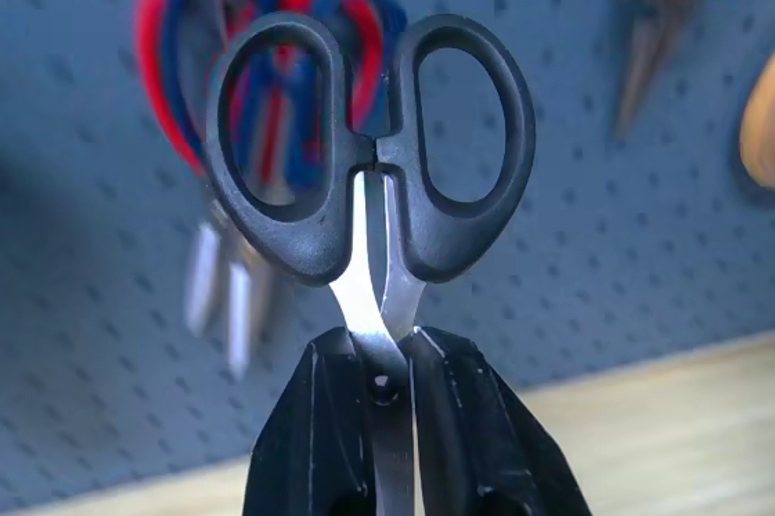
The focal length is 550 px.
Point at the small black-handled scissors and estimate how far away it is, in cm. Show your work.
Position in the image: (313, 238)
Edge pixels: (266, 255), (508, 55)
Span in pixels = √((508 - 266)² + (255 - 55)²) = 314 px
Physical span ≈ 6.0 cm
Depth = focal length · physical span / span in pixels = 550 · 6.0 / 314 = 10.5 cm
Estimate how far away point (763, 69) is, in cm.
25.2
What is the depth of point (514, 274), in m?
0.303
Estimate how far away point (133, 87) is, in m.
0.205
